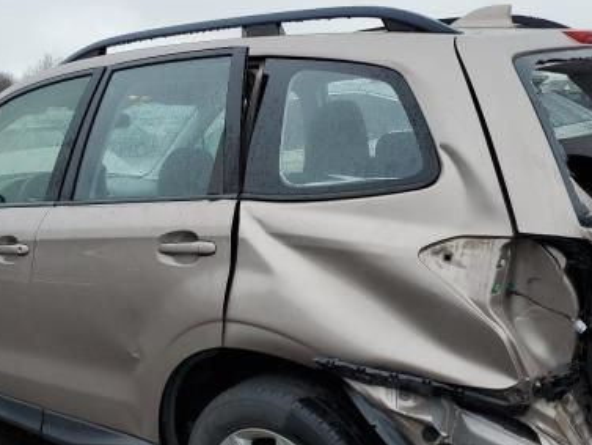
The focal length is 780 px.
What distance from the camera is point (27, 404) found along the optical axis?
10.2ft

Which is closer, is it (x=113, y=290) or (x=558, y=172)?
(x=558, y=172)

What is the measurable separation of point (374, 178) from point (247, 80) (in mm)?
637

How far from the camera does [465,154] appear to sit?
2129mm

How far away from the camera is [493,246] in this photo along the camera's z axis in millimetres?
2040

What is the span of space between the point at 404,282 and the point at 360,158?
0.44 meters

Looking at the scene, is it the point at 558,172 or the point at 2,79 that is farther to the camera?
the point at 2,79

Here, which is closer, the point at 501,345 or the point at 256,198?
the point at 501,345

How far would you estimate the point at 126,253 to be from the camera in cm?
262

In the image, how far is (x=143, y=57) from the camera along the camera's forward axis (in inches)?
117

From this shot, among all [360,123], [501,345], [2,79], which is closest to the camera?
[501,345]

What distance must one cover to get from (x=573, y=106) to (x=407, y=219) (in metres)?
1.01

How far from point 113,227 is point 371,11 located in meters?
1.12

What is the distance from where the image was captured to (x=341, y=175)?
7.71ft

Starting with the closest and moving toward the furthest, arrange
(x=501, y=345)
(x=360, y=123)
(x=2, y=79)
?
(x=501, y=345), (x=360, y=123), (x=2, y=79)

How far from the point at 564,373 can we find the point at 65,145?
78.8 inches

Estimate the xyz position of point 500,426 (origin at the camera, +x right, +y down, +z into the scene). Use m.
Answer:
(0.54, 0.54, 2.04)

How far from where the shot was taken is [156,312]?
100 inches

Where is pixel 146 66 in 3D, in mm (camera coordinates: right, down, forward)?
(-563, -585, 2948)

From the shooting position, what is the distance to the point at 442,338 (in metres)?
2.06

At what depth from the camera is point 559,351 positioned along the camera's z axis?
2116mm

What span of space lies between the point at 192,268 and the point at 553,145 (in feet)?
3.70

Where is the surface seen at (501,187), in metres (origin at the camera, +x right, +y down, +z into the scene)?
(0.54, -0.09, 2.08)
